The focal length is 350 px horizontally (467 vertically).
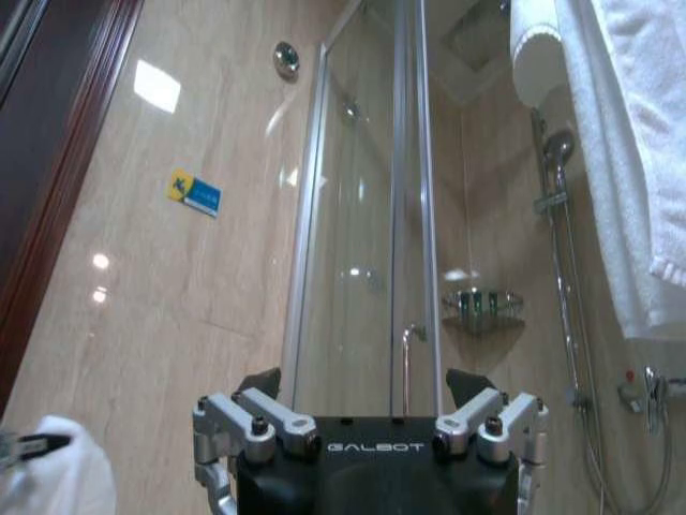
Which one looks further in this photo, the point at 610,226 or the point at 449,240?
the point at 449,240

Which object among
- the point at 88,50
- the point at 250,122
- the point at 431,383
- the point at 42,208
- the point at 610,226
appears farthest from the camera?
the point at 250,122

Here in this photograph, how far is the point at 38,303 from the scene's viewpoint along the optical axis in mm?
637

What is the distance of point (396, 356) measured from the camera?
620 millimetres

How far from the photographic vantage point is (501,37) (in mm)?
1242

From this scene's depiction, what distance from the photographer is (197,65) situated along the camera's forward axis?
0.964m

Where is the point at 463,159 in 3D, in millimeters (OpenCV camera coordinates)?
(586, -386, 1742)

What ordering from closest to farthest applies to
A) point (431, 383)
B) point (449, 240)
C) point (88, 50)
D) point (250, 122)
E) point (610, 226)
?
point (610, 226), point (431, 383), point (88, 50), point (250, 122), point (449, 240)

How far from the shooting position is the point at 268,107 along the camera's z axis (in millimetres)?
1082

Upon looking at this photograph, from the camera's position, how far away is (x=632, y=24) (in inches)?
18.81

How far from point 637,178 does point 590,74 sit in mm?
191

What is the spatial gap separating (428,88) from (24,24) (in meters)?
0.960

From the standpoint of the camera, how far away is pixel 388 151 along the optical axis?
0.792 metres

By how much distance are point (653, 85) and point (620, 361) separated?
0.813m

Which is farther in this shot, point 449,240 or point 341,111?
point 449,240

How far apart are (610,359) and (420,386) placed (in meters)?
0.831

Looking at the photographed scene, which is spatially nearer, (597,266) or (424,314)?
(424,314)

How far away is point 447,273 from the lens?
1.443 metres

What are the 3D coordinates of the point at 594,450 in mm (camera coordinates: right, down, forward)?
(735, 417, 1025)

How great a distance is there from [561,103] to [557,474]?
1013mm

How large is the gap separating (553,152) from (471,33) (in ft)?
1.487

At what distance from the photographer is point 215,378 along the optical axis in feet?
2.659

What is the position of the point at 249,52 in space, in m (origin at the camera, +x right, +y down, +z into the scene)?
(-0.302, -0.490, 1.082)
